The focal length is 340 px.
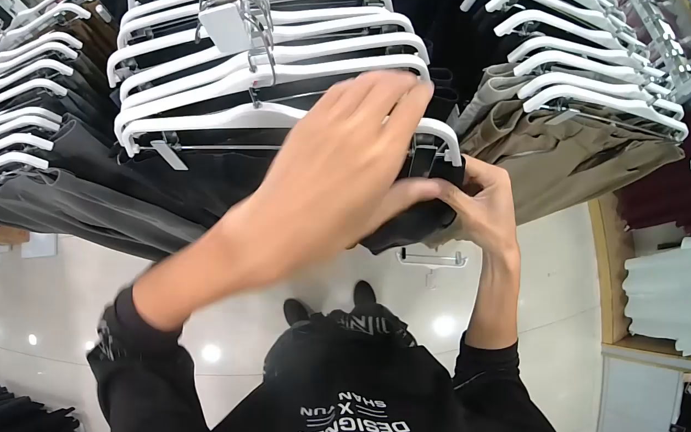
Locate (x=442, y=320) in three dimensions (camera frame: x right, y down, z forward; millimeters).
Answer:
(527, 562, 1703)

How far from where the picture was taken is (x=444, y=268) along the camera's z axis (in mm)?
1634

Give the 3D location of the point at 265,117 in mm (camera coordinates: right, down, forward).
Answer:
(-66, -82, 266)

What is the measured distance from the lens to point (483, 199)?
32.8 centimetres

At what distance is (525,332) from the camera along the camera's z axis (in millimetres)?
1771

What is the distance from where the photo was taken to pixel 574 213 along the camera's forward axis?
5.091ft

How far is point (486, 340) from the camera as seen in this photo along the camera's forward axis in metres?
0.41

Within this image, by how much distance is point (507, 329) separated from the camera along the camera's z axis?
403 millimetres

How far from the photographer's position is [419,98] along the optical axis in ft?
0.71

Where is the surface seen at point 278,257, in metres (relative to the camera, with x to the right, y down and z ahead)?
(-0.040, 0.025, 0.198)

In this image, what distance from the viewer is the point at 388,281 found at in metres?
1.62

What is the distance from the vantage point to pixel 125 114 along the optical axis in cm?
29.6
